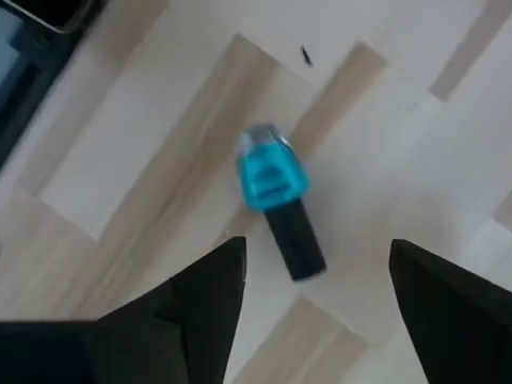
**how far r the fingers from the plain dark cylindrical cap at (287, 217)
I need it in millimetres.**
30 mm

